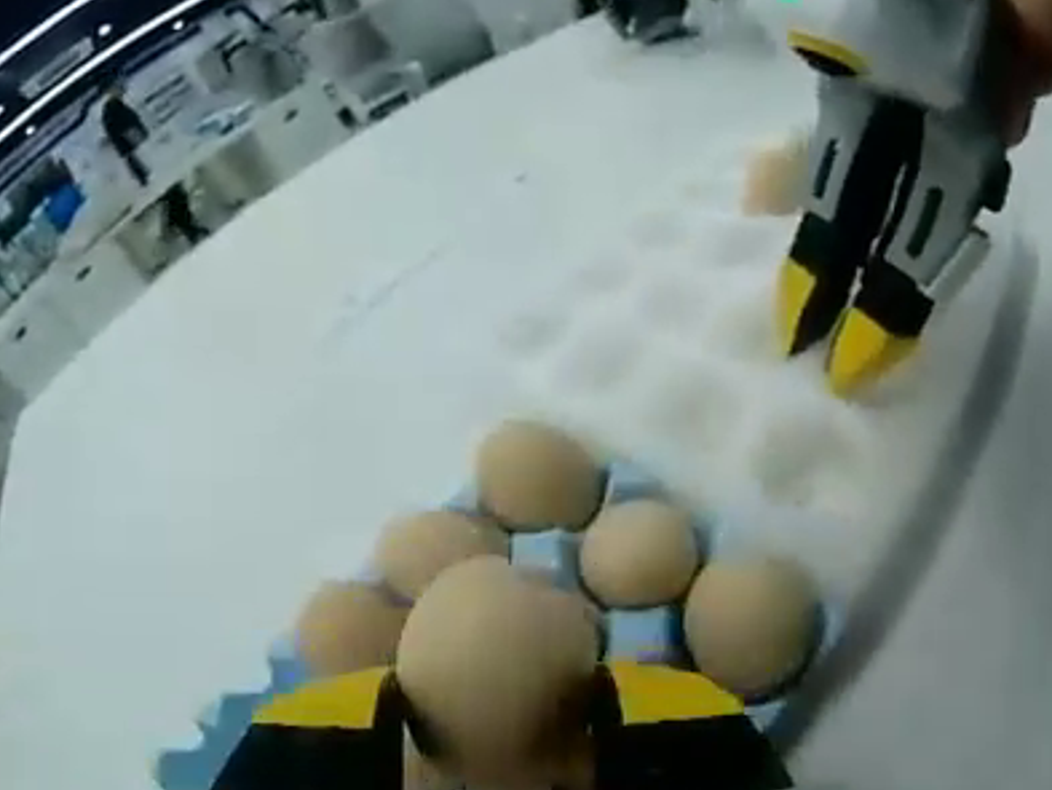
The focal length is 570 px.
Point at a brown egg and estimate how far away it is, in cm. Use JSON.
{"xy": [539, 480], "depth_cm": 19.7}
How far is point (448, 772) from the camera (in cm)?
9.1
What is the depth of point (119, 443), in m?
0.48
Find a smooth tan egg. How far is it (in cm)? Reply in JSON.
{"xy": [753, 614], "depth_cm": 13.6}
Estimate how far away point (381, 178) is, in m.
0.74
